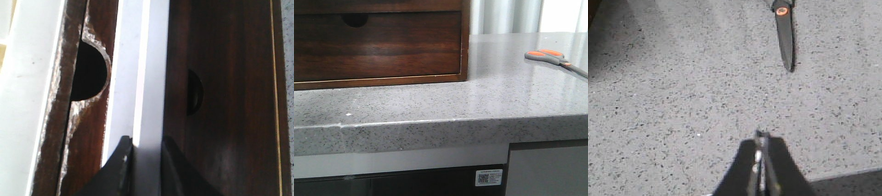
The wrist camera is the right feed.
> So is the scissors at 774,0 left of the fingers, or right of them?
The scissors at 774,0 is positioned to the gripper's right.
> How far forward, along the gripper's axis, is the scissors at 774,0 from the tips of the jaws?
Projected onto the approach axis, the distance from the fingertips to the scissors at 774,0 comes to 298 mm.
